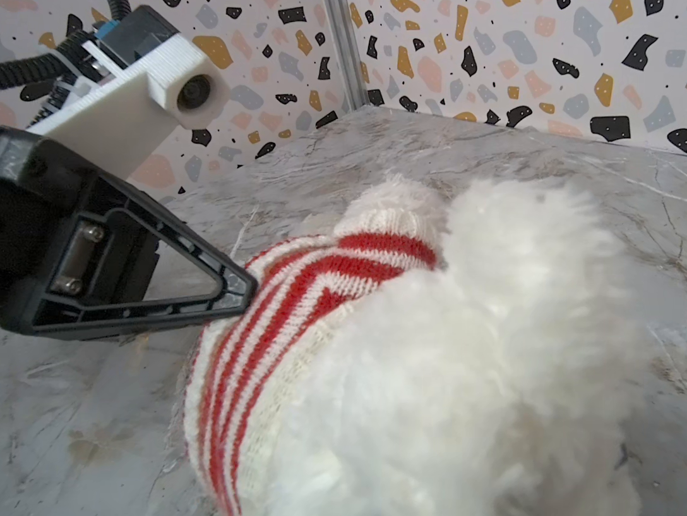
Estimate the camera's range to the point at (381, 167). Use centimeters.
roughly 62.2 centimeters

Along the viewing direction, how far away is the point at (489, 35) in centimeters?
roughly 61.5 centimeters

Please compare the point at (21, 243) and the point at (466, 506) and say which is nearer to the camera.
the point at (466, 506)

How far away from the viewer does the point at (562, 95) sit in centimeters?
roughly 56.8 centimeters

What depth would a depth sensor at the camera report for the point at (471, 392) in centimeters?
roughly 6.9 centimeters

